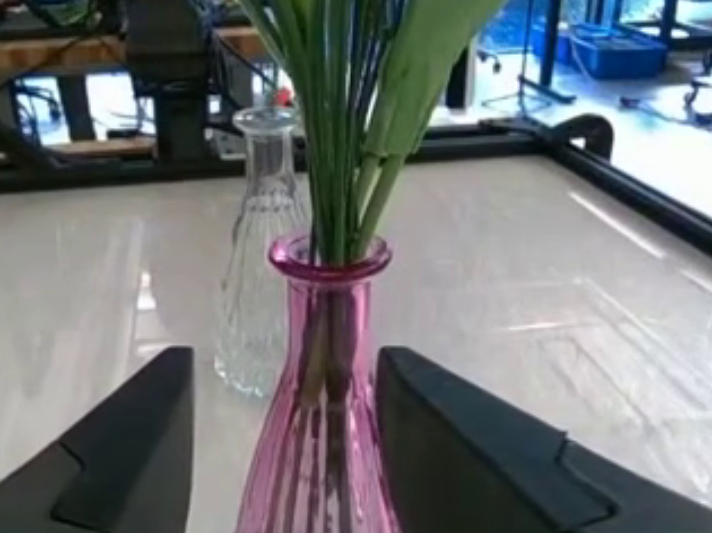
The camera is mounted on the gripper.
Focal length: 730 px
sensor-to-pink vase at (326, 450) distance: 21.8 cm.
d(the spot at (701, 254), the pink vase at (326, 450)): 39.6 cm.
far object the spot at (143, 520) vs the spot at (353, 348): The spot at (353, 348).
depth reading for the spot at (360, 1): 15.4 cm.
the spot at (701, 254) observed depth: 52.9 cm.
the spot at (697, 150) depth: 337.1 cm.
